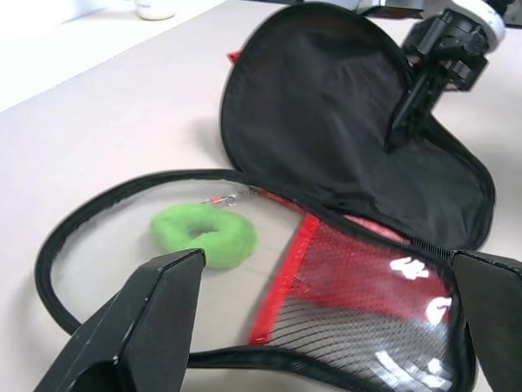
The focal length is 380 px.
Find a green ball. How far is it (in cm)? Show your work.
Pixel: (219, 232)
Edges: (153, 217), (253, 250)
Size in pixels = sqrt((253 - 153)**2 + (250 - 217)**2) = 105 px
Actual size ~ 7.4 cm
Depth = focal length * actual size / size in pixels = 380 * 7.4 / 105 = 26.8 cm
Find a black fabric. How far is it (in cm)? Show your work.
Pixel: (318, 82)
Edges: (236, 65), (488, 172)
Size in pixels = sqrt((488 - 236)**2 + (172 - 65)**2) = 274 px
Actual size ~ 23.7 cm
Depth = focal length * actual size / size in pixels = 380 * 23.7 / 274 = 32.9 cm
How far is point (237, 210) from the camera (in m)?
0.31
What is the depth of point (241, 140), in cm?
33.7
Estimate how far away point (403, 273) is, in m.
0.25
